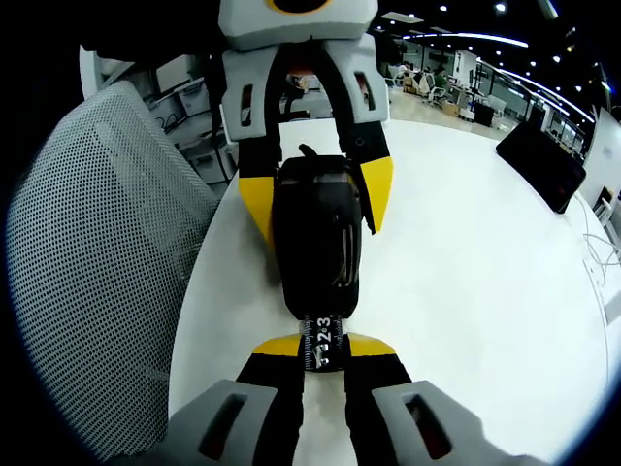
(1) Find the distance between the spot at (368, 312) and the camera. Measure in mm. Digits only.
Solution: 134
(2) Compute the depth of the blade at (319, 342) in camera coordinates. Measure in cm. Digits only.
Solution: 11.1
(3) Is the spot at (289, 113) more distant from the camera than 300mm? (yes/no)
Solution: yes
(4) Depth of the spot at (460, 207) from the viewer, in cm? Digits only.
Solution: 19.9
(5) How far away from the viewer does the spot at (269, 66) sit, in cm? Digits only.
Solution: 8.4
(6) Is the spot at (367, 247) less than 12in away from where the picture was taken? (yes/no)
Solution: yes
